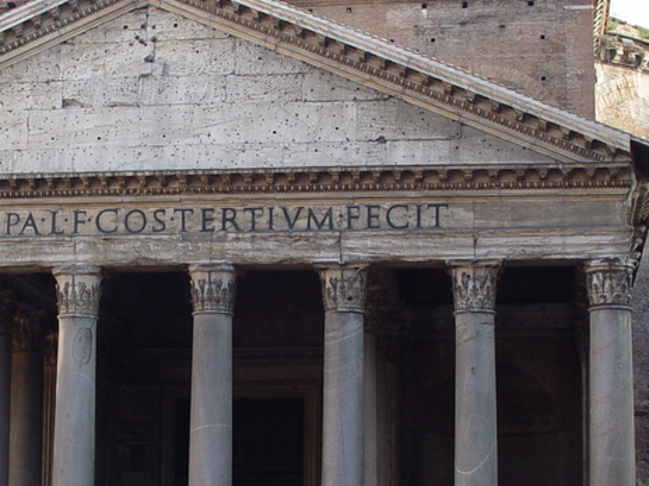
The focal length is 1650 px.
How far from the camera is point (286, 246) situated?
79.1 ft

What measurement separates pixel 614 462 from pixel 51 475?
11.0m

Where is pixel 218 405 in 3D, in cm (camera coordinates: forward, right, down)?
(2372, -153, 236)

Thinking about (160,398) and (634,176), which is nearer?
(634,176)

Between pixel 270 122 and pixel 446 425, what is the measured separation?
8666 millimetres

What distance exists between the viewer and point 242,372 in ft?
100

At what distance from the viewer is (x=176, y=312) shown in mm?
31340

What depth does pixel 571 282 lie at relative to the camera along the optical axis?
29.4 meters

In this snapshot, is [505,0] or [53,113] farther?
[505,0]

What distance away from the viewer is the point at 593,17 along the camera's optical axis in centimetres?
3158

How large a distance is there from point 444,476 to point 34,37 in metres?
11.3

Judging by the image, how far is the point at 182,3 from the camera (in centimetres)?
2502

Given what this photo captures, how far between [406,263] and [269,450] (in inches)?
337

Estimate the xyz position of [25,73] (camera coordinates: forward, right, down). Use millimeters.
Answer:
(25131, -4569, -2600)

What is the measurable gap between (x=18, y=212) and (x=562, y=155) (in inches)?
320

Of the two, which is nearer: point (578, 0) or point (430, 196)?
point (430, 196)

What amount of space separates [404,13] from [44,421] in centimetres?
1041

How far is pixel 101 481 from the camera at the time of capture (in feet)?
100

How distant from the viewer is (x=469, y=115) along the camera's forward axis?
2386cm

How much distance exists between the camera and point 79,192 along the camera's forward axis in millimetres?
24479

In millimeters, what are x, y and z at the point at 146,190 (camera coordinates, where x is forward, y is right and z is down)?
(24307, -2639, -776)
